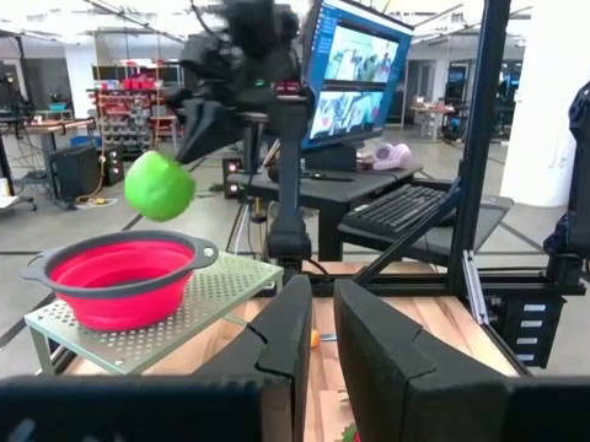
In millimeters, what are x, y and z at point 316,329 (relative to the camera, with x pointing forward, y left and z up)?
(612, -33, -168)

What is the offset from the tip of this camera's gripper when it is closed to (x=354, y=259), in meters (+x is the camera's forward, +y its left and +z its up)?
(0.749, -0.120, -0.063)

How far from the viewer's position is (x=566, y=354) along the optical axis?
1705mm

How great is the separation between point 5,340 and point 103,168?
89.77 inches

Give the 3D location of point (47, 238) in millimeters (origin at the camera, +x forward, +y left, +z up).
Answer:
(2618, 1666, -121)

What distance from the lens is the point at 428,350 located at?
0.217ft

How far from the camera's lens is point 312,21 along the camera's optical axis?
27.67 inches

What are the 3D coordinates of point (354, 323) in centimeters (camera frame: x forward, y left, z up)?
(8.4, -1.3, -2.2)

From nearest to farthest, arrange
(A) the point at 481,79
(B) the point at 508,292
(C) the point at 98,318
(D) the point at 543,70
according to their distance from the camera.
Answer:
(C) the point at 98,318 < (A) the point at 481,79 < (B) the point at 508,292 < (D) the point at 543,70

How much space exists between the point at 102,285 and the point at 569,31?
3731 millimetres

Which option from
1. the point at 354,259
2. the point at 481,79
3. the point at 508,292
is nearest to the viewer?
the point at 481,79

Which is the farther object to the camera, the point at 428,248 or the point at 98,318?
the point at 428,248

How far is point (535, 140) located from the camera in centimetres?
331.9

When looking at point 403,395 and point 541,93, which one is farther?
point 541,93

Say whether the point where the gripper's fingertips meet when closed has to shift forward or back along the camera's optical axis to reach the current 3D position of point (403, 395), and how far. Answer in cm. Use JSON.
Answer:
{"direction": "back", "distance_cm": 4.9}

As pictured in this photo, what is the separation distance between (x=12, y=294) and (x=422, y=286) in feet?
7.164

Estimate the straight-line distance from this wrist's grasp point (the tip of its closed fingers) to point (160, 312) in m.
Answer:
0.374

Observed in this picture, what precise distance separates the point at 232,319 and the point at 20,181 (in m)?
3.675

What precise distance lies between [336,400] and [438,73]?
3.882 metres

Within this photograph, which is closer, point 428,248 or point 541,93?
point 428,248

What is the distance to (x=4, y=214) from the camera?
2.955 metres

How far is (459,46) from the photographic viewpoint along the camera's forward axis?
3663mm

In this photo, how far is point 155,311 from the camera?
0.433 m

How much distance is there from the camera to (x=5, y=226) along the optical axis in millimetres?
2759

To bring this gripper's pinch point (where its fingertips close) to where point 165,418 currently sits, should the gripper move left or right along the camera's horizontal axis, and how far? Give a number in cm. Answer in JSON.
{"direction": "left", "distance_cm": 1.9}

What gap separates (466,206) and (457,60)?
354.6 cm

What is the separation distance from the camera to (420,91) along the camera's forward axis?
12.866 feet
